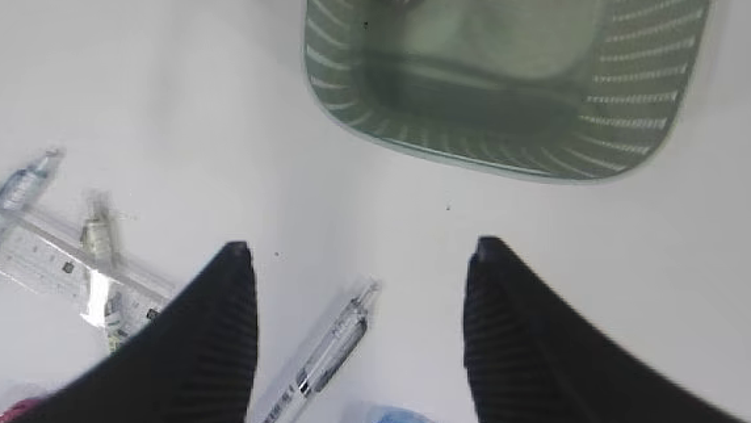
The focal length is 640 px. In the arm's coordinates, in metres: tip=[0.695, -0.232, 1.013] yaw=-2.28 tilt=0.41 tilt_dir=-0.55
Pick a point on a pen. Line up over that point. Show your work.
Pen: pixel (24, 187)
Spot straight below the gripper: (378, 158)
Gap right in the picture: about -0.186 m
Gap up in the picture: about -0.013 m
Picture right, in the arm's axes = (cos(yaw), sin(yaw)) = (cos(-2.28), sin(-2.28)) = (-0.651, -0.759)
Picture up, in the arm's axes = (-sin(yaw), cos(yaw)) = (0.759, -0.651)
Move = gap right * picture right + gap up * picture up = -0.186 * (-0.651, -0.759) + (-0.013) * (0.759, -0.651) = (0.111, 0.150) m
Target = tip + move = (0.695, -0.232) + (0.111, 0.150) = (0.806, -0.082) m
Length of the move = sqrt(0.111^2 + 0.150^2) = 0.187 m
Already lined up (within 0.02 m)? 0.187 >= 0.02, so no
